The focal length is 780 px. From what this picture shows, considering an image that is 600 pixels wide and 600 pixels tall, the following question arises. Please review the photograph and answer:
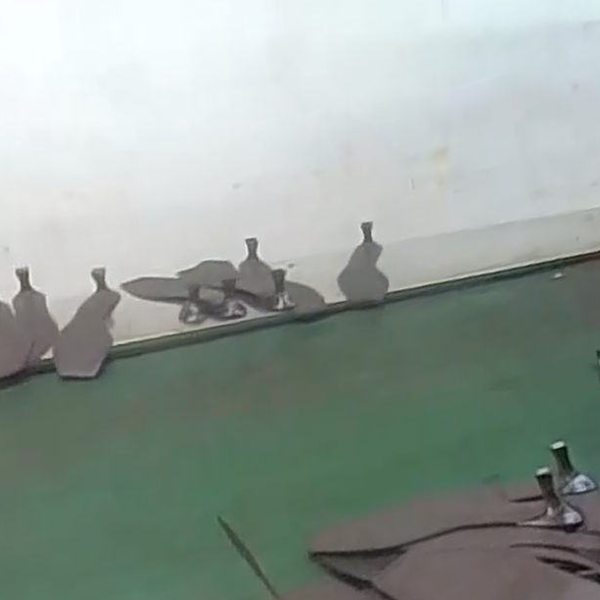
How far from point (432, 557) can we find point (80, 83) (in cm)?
156.5

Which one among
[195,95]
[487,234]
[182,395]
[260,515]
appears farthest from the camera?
[195,95]

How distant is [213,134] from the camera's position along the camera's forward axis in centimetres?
201.1

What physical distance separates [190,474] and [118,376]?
0.661 feet

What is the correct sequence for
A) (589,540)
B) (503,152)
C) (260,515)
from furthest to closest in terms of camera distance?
(503,152) > (260,515) > (589,540)

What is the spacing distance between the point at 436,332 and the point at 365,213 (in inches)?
42.25

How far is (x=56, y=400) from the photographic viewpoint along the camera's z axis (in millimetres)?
1014

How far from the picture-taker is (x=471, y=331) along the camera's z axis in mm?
1115

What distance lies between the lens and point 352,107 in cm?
208.5

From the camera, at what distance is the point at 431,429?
88.0cm

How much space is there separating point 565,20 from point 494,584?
1.98 m

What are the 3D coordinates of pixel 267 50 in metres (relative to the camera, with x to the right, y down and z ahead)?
(-0.080, -0.617, 1.986)

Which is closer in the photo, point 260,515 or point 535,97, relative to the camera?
point 260,515

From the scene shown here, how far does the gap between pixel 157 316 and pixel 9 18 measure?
1040mm

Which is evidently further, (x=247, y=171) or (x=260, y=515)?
(x=247, y=171)

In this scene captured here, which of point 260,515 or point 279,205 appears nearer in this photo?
point 260,515

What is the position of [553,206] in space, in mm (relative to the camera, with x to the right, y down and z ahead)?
(752, -279, 2307)

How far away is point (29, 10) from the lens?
6.045ft

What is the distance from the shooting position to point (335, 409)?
94.5 cm

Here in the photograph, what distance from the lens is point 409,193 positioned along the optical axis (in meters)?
2.18

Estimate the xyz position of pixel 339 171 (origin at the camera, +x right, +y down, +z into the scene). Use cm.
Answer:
(10.7, -34.2, 211.1)

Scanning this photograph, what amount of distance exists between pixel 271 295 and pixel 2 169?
1008 mm

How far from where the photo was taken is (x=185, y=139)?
2.00m
